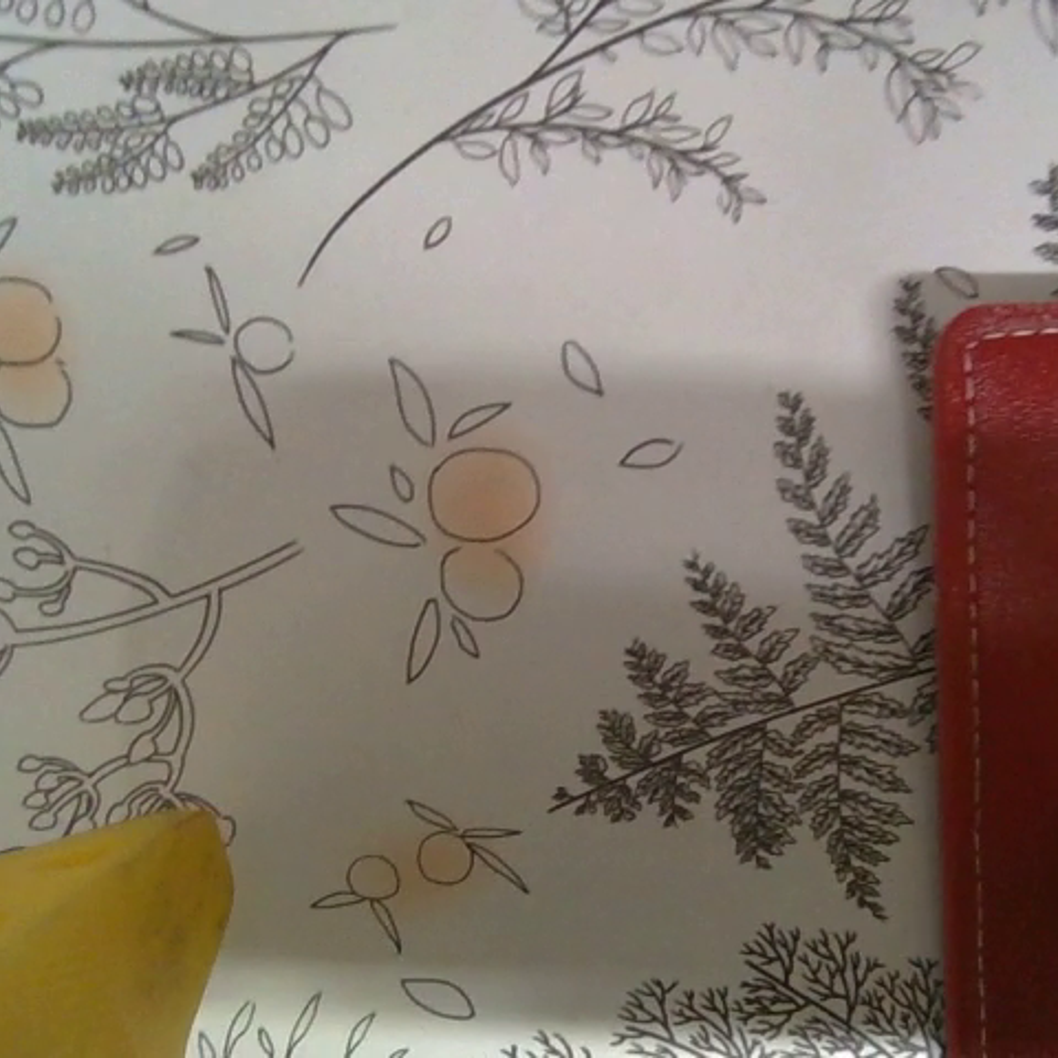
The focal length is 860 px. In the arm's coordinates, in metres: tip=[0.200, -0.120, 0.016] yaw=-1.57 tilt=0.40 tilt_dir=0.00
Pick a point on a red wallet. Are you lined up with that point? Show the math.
Red wallet: pixel (1010, 408)
Where the gripper would land: (649, 820)
Error right in the image ~ 0.038 m
Error up in the image ~ 0.047 m
Image right, in the arm's axes = (cos(yaw), sin(yaw)) = (cos(-1.57), sin(-1.57)) = (0.001, -1.000)
Image up, in the arm's axes = (-sin(yaw), cos(yaw)) = (1.000, 0.001)
Move = error right * image right + error up * image up = 0.038 * (0.001, -1.000) + 0.047 * (1.000, 0.001) = (0.047, -0.038) m
Goal = tip + move = (0.200, -0.120) + (0.047, -0.038) = (0.247, -0.158) m
Length of the move = sqrt(0.047**2 + (-0.038)**2) = 0.060 m
Lined up (within 0.02 m)? 0.060 >= 0.02, so no
